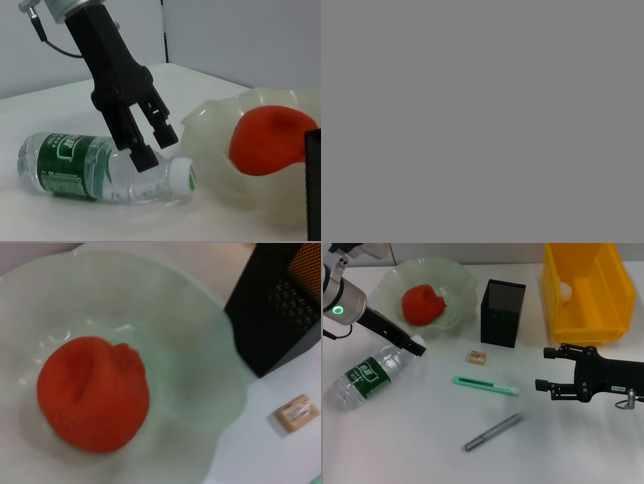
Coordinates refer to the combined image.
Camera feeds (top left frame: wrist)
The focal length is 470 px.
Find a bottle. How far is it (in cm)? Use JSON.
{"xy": [70, 165], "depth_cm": 45.1}
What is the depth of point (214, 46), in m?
0.812
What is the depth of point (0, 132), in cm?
69.2
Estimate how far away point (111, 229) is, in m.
0.417
